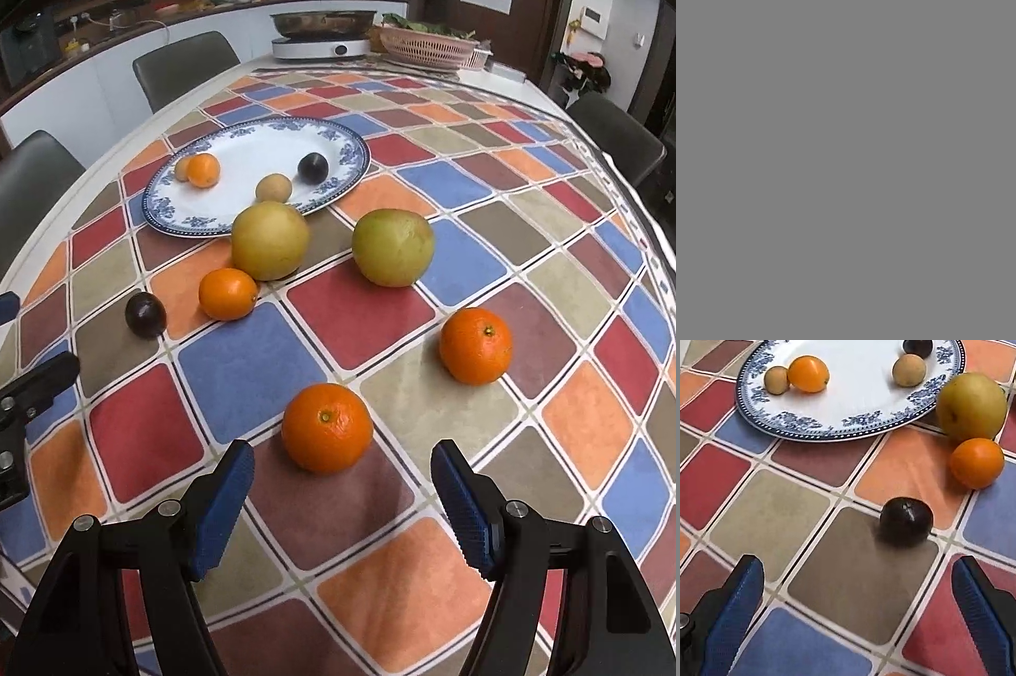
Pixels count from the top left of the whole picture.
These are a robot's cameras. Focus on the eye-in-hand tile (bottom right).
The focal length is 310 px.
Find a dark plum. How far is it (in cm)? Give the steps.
Location: (905, 521)
Endpoints: (879, 517), (931, 529)
Size in the image = √((931 − 879)² + (529 − 517)²) = 53 px
Real size ≈ 3.0 cm
Distance = focal length × real size ÷ size in the image = 310 × 3.0 ÷ 53 = 17.5 cm
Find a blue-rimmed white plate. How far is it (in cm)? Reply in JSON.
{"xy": [851, 425], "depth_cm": 22.2}
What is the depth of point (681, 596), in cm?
17.7
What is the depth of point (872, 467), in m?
0.212
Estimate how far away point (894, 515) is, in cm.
16.5
